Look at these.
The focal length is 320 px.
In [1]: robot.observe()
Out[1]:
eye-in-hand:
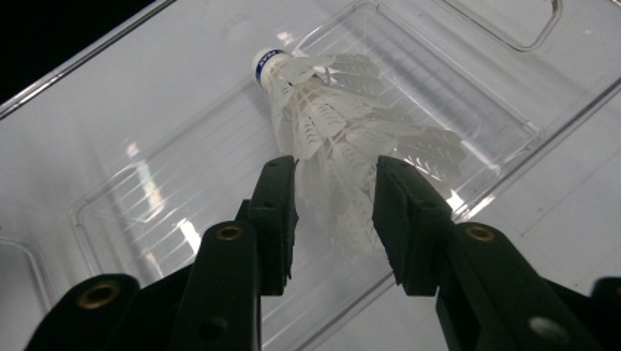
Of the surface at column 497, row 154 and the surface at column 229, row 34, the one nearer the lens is the surface at column 497, row 154.
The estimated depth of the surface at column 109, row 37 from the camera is 26.6 centimeters.
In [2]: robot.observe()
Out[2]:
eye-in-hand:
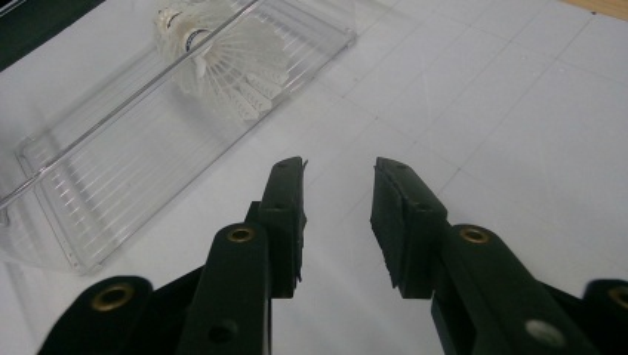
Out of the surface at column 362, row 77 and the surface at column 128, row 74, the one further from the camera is the surface at column 128, row 74.
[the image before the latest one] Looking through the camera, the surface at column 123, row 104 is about 23.6 centimeters away.
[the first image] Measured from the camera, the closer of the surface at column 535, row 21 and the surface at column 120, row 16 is the surface at column 535, row 21.
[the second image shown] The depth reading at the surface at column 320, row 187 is 19.6 centimeters.
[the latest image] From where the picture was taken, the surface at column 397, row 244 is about 8.3 centimeters away.
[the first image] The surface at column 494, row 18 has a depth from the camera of 20.7 centimeters.
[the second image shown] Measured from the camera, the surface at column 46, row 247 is 21.6 centimeters away.
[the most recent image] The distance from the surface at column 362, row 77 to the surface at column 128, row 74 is 20.5 centimeters.
